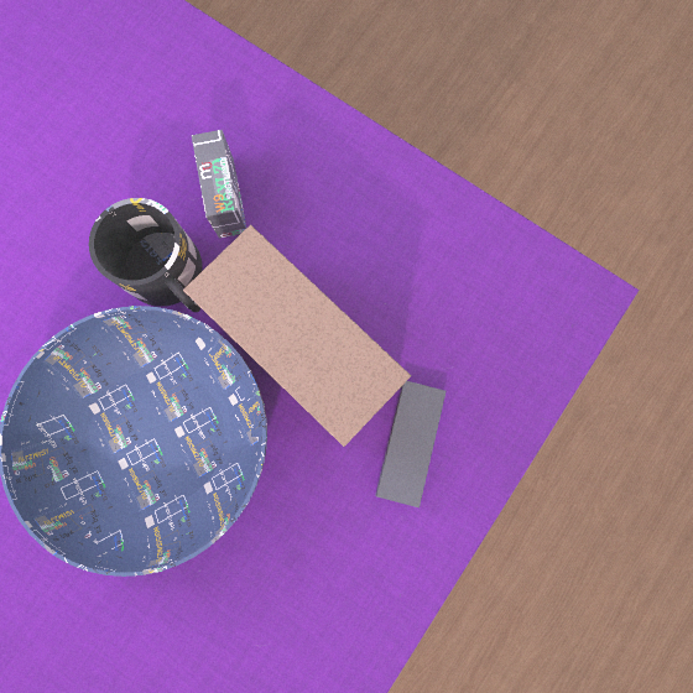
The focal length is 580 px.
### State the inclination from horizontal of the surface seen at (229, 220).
90 degrees

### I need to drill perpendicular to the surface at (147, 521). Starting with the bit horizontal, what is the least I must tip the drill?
60 degrees

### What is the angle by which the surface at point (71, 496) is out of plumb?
52 degrees

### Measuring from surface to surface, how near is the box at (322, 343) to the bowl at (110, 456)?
0.2in

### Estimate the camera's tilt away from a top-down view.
9 degrees

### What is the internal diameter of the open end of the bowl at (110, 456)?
9.1in

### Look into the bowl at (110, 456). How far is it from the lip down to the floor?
2.7in

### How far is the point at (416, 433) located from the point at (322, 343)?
6.5in

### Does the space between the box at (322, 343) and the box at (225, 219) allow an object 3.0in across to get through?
nope

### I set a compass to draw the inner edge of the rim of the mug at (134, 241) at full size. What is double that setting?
2.9in

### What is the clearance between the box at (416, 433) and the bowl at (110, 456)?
4.5in

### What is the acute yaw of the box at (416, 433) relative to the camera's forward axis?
12 degrees

